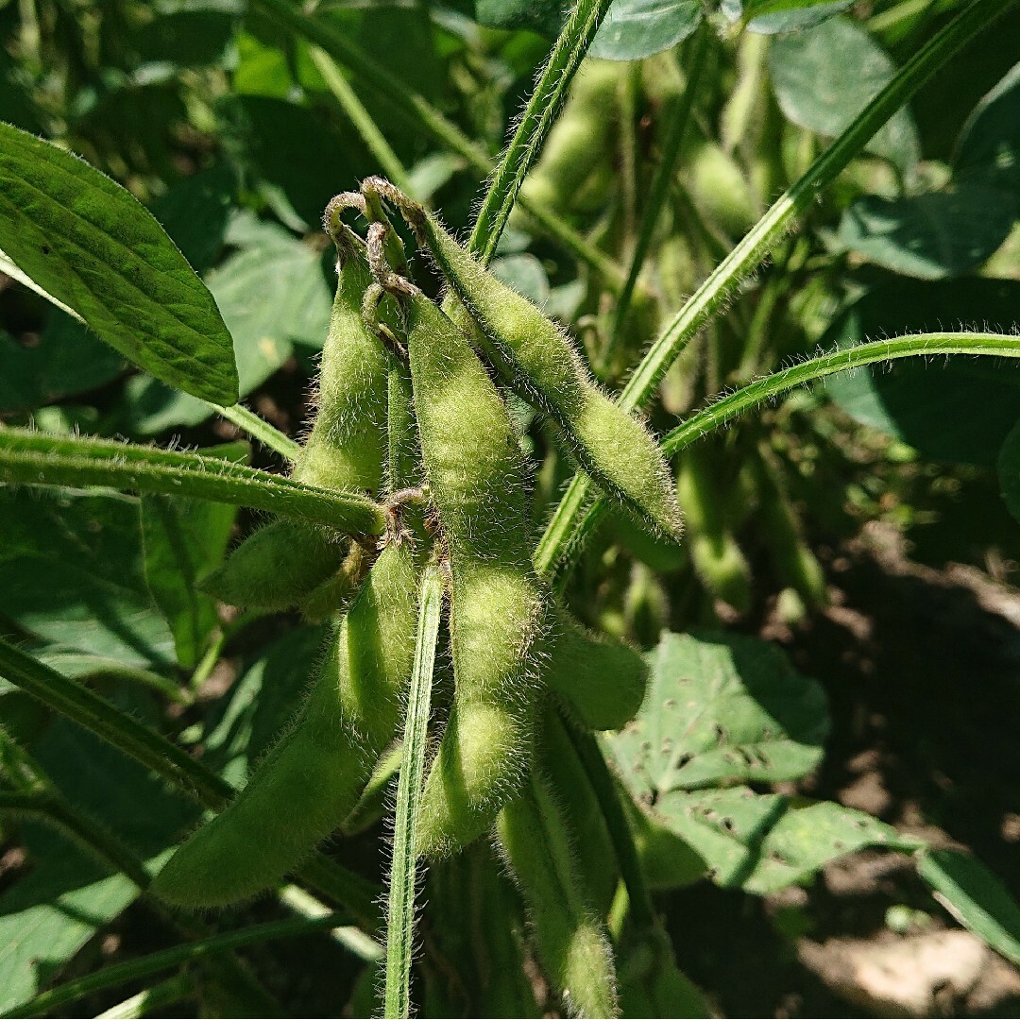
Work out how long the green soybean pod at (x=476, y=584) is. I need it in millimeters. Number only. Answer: 56
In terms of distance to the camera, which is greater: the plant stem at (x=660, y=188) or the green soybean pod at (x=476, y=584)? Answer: plant stem
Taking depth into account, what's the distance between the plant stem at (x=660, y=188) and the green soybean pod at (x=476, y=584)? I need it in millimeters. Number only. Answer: 76
